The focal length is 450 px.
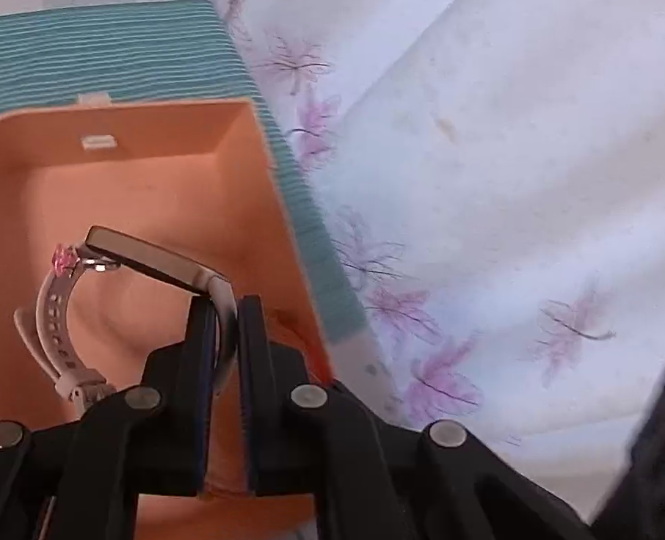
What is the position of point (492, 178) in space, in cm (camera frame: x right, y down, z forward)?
(10.9, -5.6, 28.6)

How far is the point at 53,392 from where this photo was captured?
0.149 metres

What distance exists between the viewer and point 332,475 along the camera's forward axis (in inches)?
2.71

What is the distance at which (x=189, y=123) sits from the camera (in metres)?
0.184

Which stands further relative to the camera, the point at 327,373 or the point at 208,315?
the point at 327,373

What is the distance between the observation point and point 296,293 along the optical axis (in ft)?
0.597

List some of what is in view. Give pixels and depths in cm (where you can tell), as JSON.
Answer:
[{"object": "white floral curtain", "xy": [534, 17], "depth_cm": 22.1}, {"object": "pale-strapped watch", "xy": [62, 318]}, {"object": "orange box", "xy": [108, 178], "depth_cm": 18.3}]

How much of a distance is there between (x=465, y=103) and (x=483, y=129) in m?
0.021

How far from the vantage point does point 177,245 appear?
0.643 ft

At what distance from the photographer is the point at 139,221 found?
188 mm

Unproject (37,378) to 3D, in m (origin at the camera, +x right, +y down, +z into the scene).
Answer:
(-0.112, 0.048, 0.147)

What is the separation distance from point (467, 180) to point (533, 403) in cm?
18.6

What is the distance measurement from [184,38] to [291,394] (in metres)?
0.231

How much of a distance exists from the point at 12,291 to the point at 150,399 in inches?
4.53

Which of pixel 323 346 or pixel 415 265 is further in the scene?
pixel 415 265

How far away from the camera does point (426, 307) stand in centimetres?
38.8

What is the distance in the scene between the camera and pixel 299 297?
0.181 meters

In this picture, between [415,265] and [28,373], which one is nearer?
[28,373]
